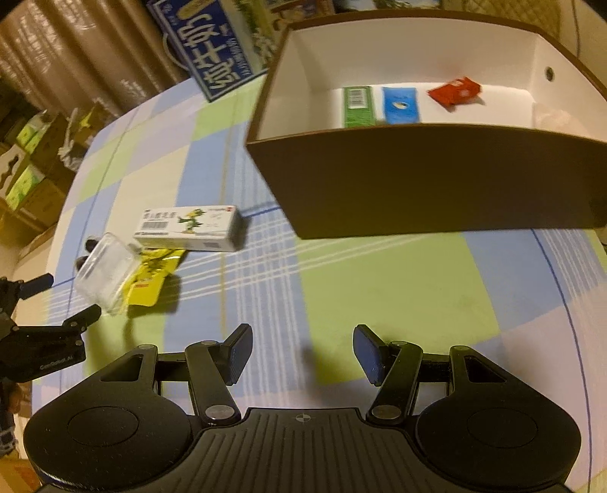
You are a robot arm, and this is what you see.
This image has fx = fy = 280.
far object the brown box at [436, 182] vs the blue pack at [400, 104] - the blue pack
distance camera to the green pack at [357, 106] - 24 centimetres
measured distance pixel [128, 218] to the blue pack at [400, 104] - 40 centimetres
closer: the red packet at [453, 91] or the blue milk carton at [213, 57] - the red packet
